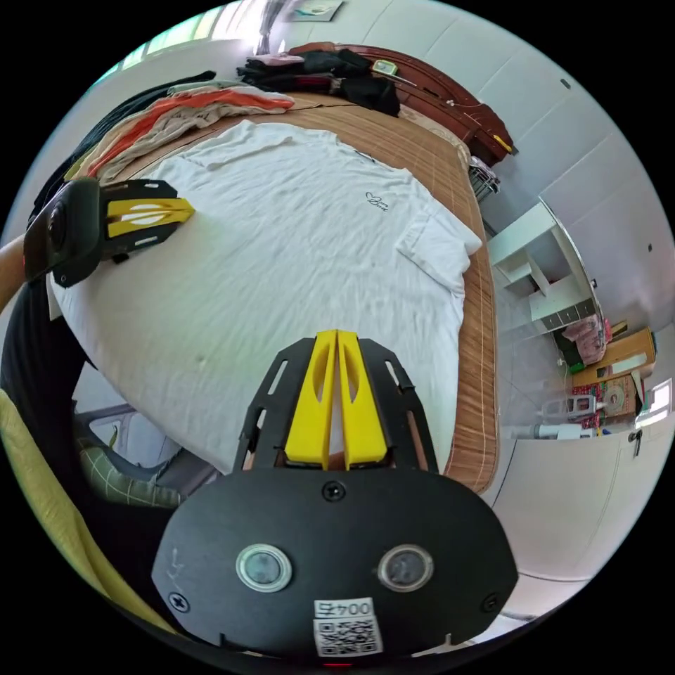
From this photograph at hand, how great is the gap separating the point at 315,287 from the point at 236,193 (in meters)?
0.205

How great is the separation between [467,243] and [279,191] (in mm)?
347

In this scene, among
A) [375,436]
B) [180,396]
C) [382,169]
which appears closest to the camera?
[375,436]

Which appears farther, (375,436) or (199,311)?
(199,311)

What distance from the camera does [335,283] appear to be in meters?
0.205

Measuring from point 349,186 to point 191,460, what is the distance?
0.621 m

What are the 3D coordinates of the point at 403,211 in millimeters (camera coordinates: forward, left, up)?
(310, -122, 241)

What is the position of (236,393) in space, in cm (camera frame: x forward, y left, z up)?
(13.0, 7.6, -3.9)

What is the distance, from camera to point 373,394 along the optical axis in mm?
80

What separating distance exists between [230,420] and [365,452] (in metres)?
0.111

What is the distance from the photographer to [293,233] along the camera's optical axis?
217mm

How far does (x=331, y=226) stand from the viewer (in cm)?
24.3

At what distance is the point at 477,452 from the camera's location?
18.2 centimetres

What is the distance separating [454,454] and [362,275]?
23.0 cm

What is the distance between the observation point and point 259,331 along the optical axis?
0.150m

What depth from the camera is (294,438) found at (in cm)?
6.3

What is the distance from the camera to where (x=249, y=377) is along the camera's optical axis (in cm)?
13.6

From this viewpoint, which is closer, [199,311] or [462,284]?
[199,311]

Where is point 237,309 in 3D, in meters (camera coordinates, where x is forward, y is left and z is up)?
(0.149, 0.085, 0.026)

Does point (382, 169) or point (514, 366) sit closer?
point (382, 169)

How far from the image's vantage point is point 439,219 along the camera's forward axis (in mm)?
317

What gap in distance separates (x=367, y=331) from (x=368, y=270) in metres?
0.086

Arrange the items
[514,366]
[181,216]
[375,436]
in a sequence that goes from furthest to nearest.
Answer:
[514,366], [181,216], [375,436]
